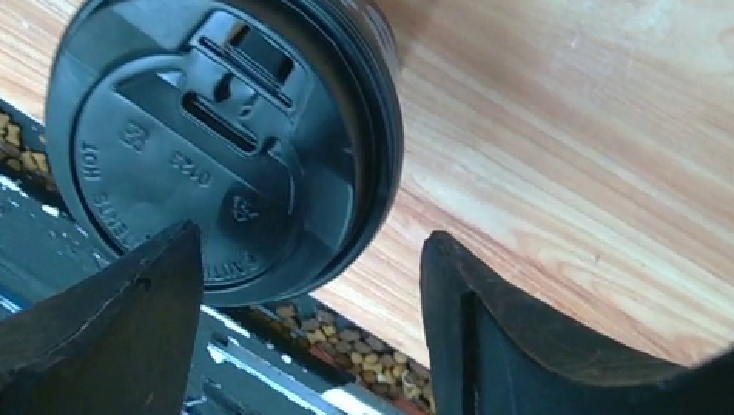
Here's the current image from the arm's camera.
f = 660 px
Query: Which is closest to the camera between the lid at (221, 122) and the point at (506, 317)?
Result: the point at (506, 317)
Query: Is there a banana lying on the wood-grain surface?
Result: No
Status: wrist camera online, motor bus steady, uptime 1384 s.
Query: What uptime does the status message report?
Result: 1384 s
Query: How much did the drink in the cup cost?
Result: Can't tell from the photo
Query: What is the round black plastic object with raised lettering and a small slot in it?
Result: A disposable cup lid
